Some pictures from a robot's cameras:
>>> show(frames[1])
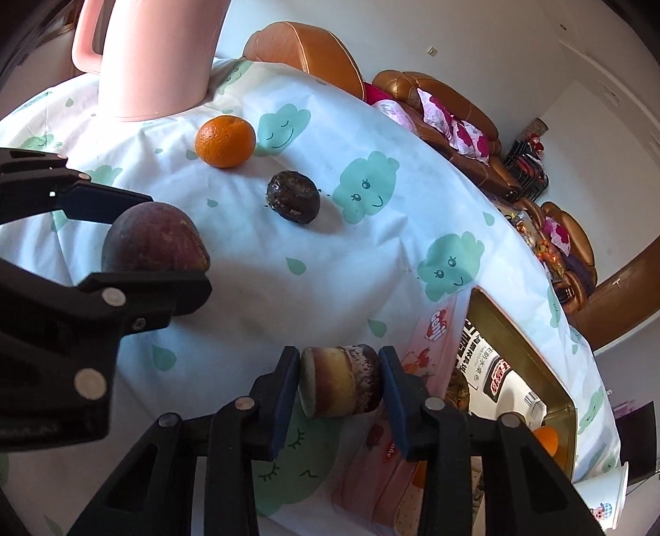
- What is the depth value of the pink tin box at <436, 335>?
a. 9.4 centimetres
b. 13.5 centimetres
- b
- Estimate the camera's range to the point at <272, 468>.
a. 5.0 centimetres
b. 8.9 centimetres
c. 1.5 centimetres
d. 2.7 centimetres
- b
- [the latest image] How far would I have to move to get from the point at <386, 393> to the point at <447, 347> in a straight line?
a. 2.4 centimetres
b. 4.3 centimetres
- b
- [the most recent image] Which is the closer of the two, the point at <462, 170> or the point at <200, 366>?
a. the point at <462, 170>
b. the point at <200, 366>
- b
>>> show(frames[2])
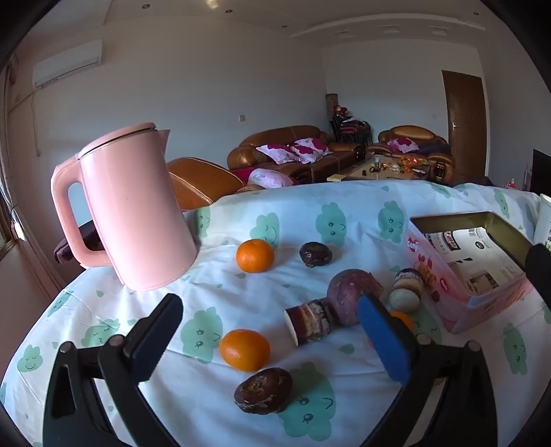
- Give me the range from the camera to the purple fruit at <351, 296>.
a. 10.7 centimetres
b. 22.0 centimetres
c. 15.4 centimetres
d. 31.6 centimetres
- c
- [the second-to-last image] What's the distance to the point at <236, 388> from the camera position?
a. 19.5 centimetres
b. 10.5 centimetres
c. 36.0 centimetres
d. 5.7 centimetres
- b
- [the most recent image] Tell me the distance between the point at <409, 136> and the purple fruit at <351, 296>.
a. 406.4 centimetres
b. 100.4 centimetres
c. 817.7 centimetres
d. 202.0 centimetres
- a
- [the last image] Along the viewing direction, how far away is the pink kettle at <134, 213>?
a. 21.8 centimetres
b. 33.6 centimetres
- a
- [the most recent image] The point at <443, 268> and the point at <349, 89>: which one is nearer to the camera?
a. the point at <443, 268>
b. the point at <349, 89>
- a
